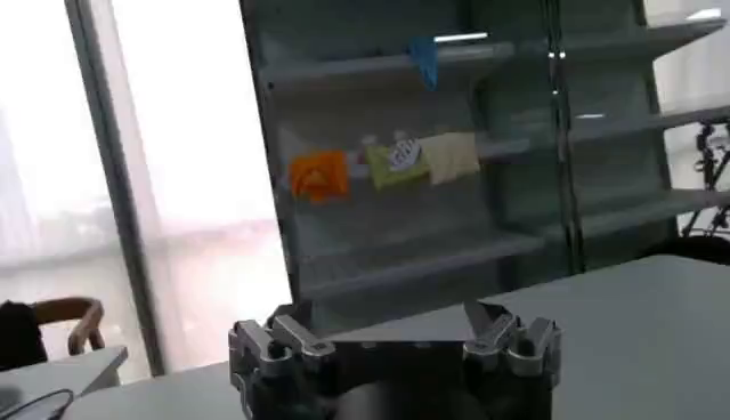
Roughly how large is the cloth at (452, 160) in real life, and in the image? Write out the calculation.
Real size ~ 15.6 cm
Edge pixels: (444, 134), (458, 177)
Size in the image = sqrt((458 - 444)**2 + (177 - 134)**2) = 45 px
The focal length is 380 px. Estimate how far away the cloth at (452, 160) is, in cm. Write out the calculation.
Depth = focal length * real size / size in the image = 380 * 15.6 / 45 = 131.7 cm
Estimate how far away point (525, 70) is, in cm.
133.7
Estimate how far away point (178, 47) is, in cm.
161.9
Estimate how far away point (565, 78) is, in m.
1.220
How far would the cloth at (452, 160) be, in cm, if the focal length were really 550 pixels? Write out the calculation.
Depth = focal length * real size / size in the image = 550 * 15.6 / 45 = 190.7 cm
